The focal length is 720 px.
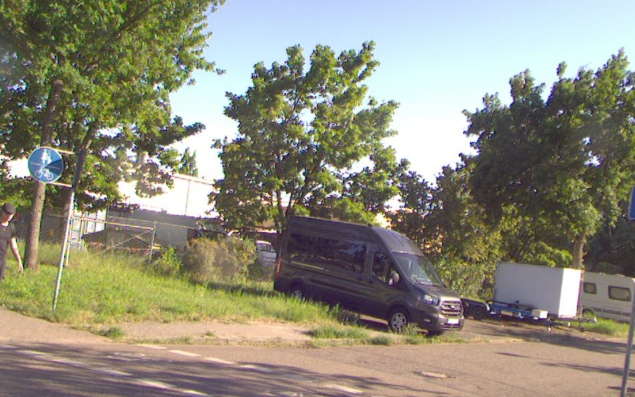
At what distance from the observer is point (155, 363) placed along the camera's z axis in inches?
379

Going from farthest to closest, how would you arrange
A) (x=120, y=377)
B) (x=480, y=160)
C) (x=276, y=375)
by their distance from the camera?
1. (x=480, y=160)
2. (x=276, y=375)
3. (x=120, y=377)

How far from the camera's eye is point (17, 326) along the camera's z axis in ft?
36.9

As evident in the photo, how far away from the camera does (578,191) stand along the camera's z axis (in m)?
28.1

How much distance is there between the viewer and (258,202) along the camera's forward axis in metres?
24.9

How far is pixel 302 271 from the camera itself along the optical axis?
21.1m

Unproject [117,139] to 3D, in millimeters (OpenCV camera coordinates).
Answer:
(-7021, -2001, 25505)

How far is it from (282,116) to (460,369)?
674 inches

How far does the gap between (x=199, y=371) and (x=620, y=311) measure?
106 feet

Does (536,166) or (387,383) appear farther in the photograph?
(536,166)

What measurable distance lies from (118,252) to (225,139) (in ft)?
19.6

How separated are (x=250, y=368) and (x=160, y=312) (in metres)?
4.73

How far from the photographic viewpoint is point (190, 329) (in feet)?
44.2

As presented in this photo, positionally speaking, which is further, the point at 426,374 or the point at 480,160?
the point at 480,160

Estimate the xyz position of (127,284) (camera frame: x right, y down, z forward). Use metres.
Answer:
(-4.45, 1.94, 16.65)

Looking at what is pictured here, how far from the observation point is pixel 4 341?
10023 mm

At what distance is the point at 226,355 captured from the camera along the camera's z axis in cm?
1148

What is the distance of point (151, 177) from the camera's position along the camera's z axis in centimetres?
2562

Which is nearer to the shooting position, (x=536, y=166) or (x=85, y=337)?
(x=85, y=337)

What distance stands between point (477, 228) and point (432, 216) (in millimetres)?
2409

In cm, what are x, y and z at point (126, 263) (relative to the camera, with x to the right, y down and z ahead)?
(-604, 197, 2254)

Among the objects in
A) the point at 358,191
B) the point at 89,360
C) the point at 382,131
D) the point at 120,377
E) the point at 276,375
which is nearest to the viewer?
the point at 120,377

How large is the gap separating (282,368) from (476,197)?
26021mm
